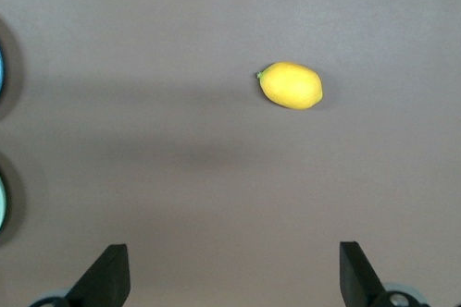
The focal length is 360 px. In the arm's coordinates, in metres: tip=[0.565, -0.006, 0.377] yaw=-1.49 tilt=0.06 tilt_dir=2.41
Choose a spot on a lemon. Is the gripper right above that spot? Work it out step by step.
Lemon: pixel (292, 86)
Spot straight below the gripper: (259, 117)
Error right in the image ≈ 0.044 m
Error up in the image ≈ 0.051 m
Image right, in the arm's axes = (cos(yaw), sin(yaw)) = (cos(-1.49), sin(-1.49)) = (0.081, -0.997)
Image up, in the arm's axes = (-sin(yaw), cos(yaw)) = (0.997, 0.081)
Move = error right × image right + error up × image up = 0.044 × (0.081, -0.997) + 0.051 × (0.997, 0.081) = (0.054, -0.040) m
Goal = tip + move = (0.565, -0.006) + (0.054, -0.040) = (0.619, -0.046) m
Length of the move = √(0.054² + (-0.040)²) = 0.067 m
Lined up (within 0.02 m)? 0.067 ≥ 0.02, so no
